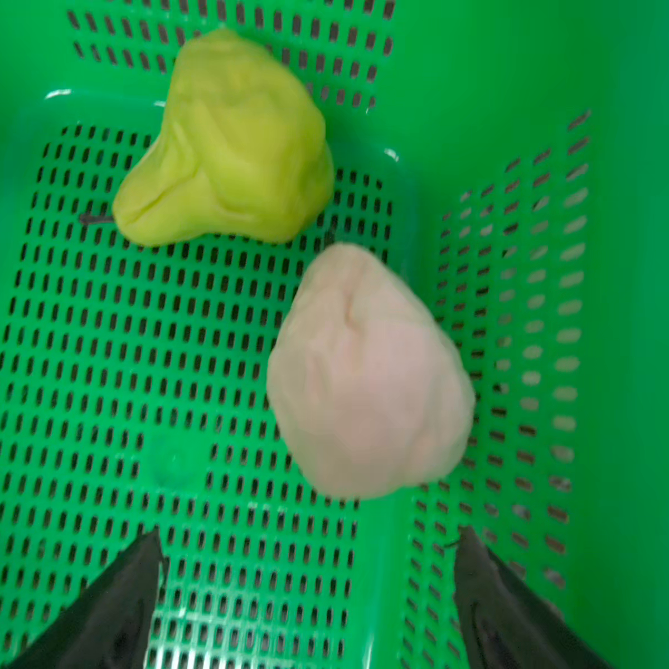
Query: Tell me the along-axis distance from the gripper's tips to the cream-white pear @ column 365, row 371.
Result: ~1.4 inches
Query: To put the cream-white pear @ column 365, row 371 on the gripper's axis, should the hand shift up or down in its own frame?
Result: up
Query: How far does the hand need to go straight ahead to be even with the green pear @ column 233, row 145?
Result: ~3.0 inches
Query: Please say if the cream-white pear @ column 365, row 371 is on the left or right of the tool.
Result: right
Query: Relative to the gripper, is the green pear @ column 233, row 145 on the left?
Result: yes
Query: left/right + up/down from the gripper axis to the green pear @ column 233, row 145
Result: left 1.0 inches and up 3.3 inches
